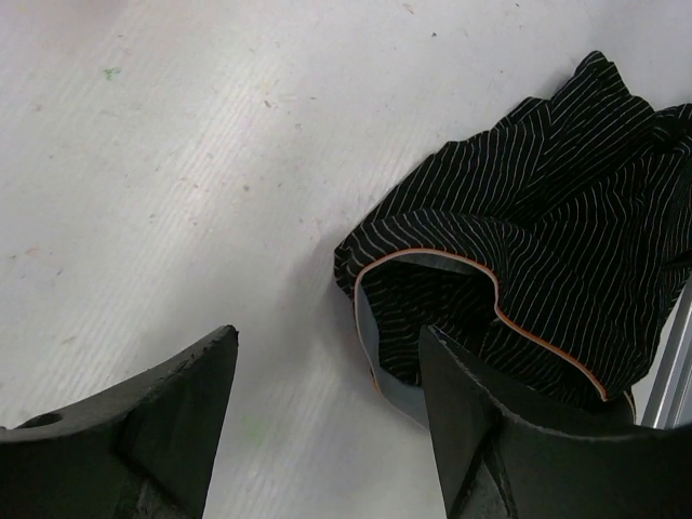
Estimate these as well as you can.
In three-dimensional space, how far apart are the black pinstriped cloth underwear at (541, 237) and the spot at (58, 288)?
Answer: about 24.3 cm
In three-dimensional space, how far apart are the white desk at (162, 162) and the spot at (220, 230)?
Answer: about 4.0 cm
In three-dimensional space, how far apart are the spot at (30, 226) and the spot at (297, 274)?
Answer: about 11.6 cm
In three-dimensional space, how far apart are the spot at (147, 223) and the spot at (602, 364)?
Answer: about 23.8 cm
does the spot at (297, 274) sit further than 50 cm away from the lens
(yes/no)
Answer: no
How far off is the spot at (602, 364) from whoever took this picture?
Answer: about 22.1 cm
